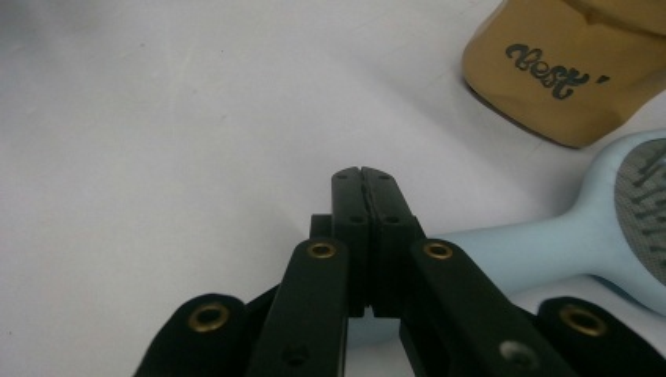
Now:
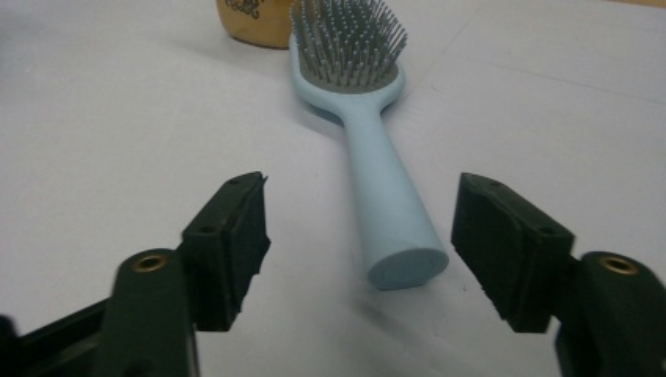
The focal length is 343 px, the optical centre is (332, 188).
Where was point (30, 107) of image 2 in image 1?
[162, 164]
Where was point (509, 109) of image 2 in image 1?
out of view
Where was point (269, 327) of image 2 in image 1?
out of view
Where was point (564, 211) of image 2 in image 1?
out of view
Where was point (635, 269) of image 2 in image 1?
on the gripper
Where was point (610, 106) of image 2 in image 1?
out of view
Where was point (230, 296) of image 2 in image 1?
on the gripper
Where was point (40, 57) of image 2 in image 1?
[171, 46]
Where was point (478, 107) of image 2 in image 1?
out of view
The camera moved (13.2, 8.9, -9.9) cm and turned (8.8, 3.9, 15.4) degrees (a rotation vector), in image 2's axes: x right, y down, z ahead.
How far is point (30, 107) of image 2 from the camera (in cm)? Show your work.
Match in image 1: (162, 164)
Lens distortion: small
Corrected for the turn = (162, 164) rotated by (-8.8, -3.9, -15.4) degrees = (137, 268)
Shift in y = 268 - 107 = 161 px
Pixels from centre = 268 - 188 = 80 px
Depth = (focal length * move down - pixels from centre * move ahead) / shift = (343 * 8.9 - 80 * (-9.9)) / 161 = (3052.7 - (-792)) / 161 = 3844.7 / 161 = 23.9 cm
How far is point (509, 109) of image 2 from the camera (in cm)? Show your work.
Match in image 1: out of view, so can't triangulate
Estimated depth ~ 20.8 cm
